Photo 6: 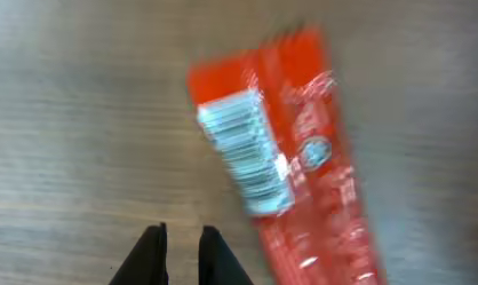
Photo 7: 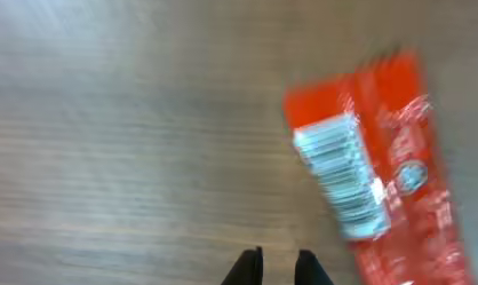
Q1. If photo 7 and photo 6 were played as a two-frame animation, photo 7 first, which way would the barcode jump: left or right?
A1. Left

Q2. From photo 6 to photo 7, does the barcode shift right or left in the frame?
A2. Right

